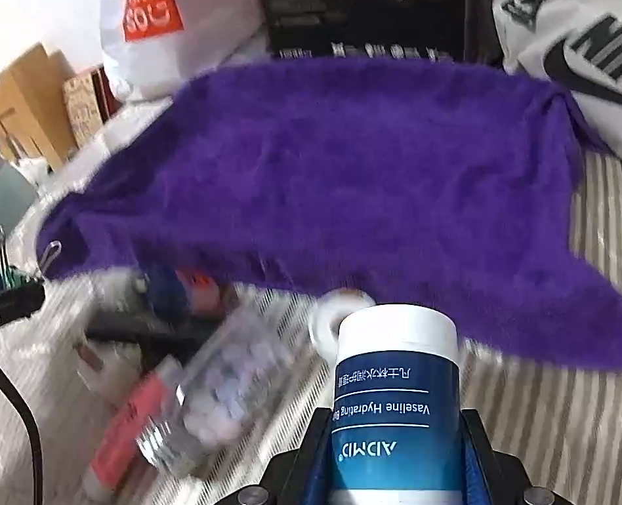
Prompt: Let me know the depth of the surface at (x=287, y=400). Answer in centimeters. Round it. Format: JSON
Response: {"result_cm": 18}

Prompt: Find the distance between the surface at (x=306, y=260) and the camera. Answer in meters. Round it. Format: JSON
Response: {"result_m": 0.18}

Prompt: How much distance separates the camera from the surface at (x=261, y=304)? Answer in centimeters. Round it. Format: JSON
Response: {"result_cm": 22}

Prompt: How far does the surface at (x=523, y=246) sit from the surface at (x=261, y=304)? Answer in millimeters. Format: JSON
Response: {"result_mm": 144}

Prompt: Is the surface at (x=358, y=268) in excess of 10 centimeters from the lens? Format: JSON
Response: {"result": true}

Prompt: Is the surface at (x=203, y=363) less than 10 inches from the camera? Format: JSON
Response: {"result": true}

